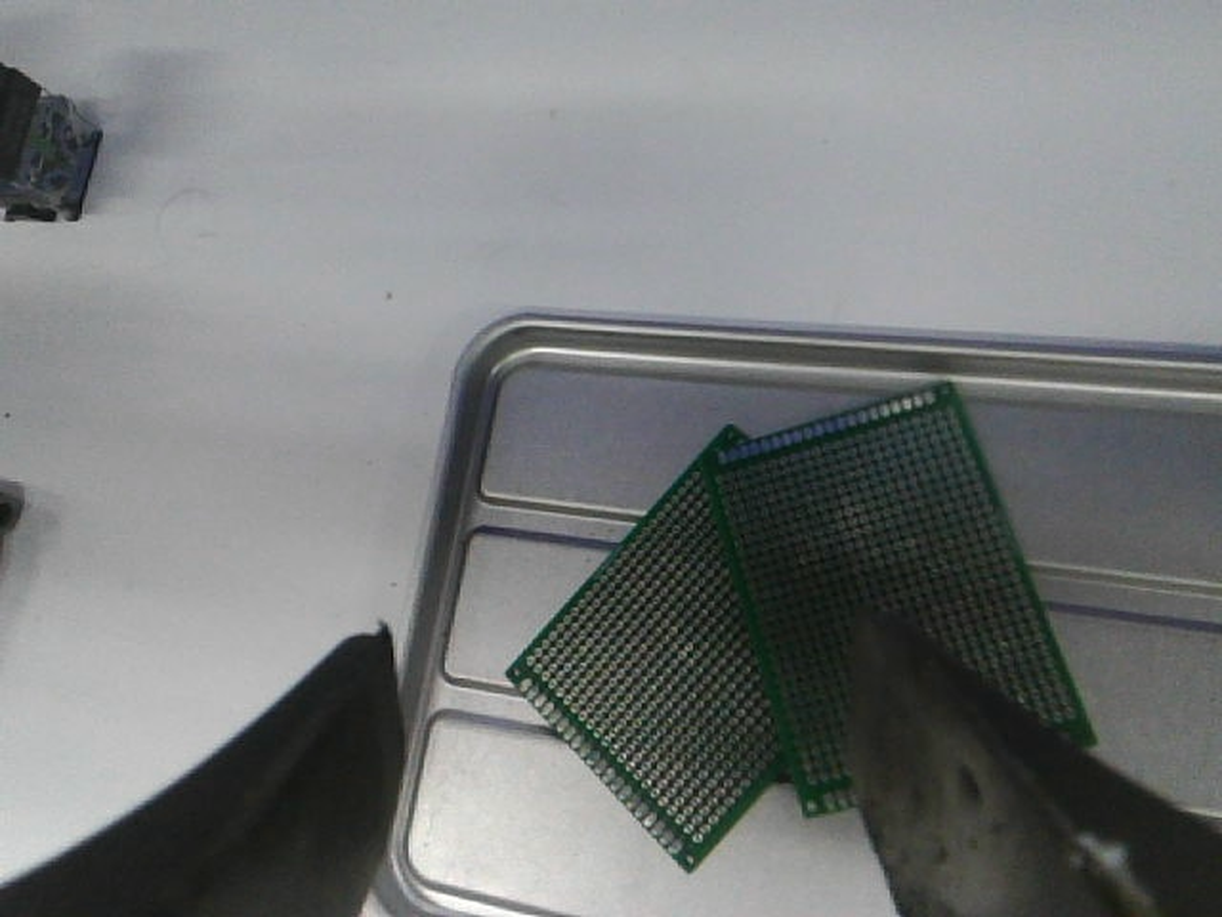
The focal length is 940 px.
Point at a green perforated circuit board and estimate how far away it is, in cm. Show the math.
Position in the image: (860, 511)
Edges: (754, 639), (1022, 561)
Span in the image = √((1022 - 754)² + (639 - 561)²) = 279 px
Actual span ≈ 6.0 cm
Depth = focal length · actual span / span in the image = 940 · 6.0 / 279 = 20.2 cm
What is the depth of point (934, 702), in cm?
9.0
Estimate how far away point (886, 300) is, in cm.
22.9
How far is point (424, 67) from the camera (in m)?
0.283
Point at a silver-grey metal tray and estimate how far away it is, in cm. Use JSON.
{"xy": [579, 415], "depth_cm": 23.8}
